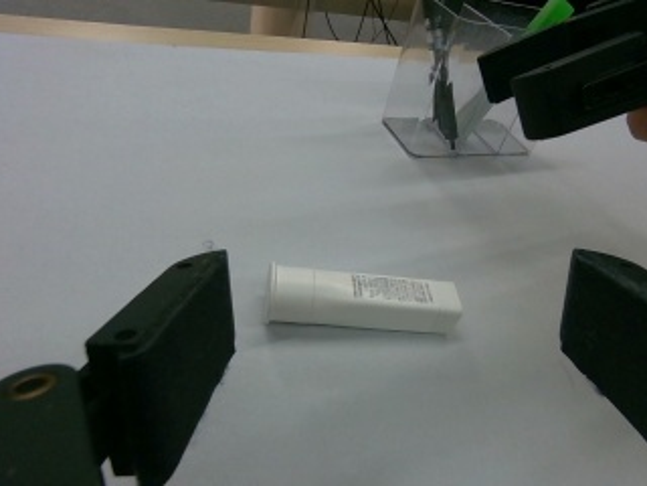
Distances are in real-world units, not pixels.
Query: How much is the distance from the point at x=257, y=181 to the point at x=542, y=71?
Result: Just about 17.6 cm.
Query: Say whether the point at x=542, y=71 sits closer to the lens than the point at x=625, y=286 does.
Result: no
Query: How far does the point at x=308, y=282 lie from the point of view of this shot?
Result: Around 18.7 cm.
